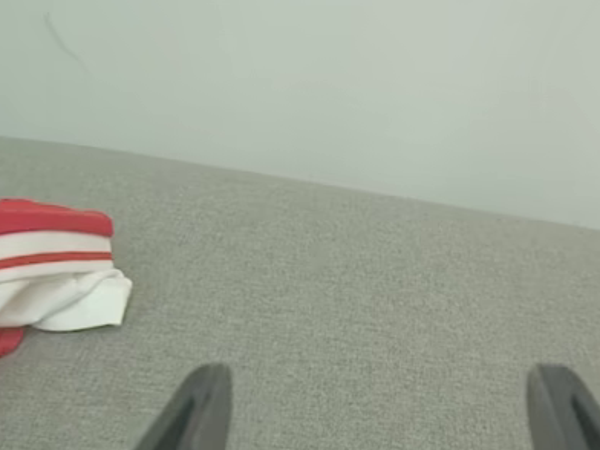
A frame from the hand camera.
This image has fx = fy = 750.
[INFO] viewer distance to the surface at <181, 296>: 33 centimetres.
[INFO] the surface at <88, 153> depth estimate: 47 centimetres.
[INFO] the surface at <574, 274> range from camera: 39 centimetres.
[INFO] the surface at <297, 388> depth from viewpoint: 28 centimetres.
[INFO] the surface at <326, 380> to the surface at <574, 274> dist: 17 centimetres.
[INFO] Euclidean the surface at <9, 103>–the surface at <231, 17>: 20 centimetres.
